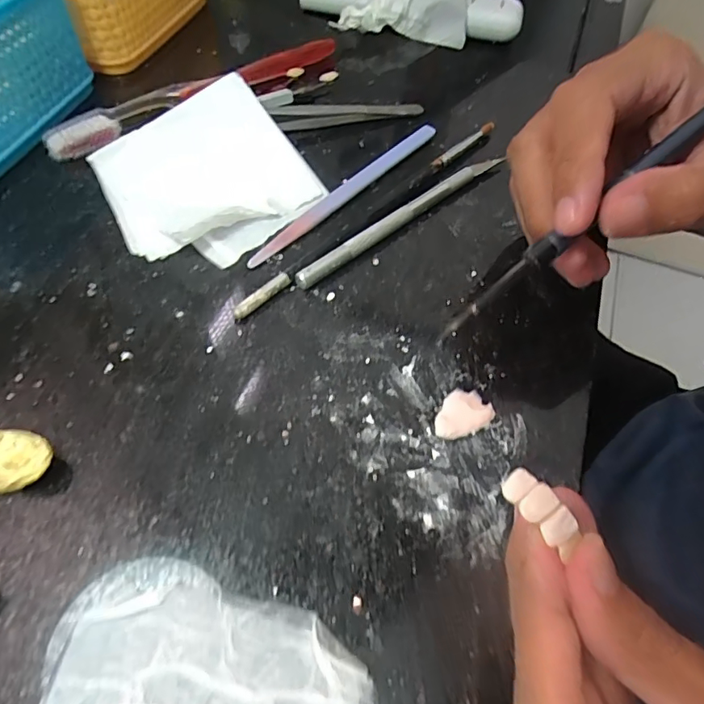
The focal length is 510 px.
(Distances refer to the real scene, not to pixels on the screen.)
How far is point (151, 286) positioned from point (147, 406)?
59 mm

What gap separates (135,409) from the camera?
0.189m

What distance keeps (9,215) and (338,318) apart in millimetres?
169

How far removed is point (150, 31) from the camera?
31.0 centimetres

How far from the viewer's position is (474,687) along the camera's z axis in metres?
0.149

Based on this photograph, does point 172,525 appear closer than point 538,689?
No

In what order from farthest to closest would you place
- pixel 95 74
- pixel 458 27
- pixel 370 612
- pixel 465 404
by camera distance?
pixel 458 27
pixel 95 74
pixel 465 404
pixel 370 612

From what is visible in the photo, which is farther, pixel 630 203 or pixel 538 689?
pixel 630 203

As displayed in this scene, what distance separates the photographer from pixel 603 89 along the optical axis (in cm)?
15.6

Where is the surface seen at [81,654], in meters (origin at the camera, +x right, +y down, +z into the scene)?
(-0.076, 0.085, 0.148)

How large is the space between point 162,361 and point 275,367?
45 mm

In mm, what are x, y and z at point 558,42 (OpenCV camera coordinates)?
(311, -468, 731)

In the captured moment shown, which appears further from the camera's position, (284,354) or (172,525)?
(284,354)

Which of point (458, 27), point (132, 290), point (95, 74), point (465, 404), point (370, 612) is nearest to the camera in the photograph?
point (370, 612)

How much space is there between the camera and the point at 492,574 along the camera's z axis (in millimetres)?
164

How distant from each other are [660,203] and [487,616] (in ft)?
0.457

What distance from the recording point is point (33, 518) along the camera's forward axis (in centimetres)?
16.7

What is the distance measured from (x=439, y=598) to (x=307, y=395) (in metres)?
0.081

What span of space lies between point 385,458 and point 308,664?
0.065 metres

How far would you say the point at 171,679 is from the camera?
146 mm

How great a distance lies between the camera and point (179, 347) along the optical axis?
20.4 cm

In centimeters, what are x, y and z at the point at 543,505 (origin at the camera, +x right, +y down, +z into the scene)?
(5.0, 4.0, 13.6)

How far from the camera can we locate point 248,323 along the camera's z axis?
0.691 ft
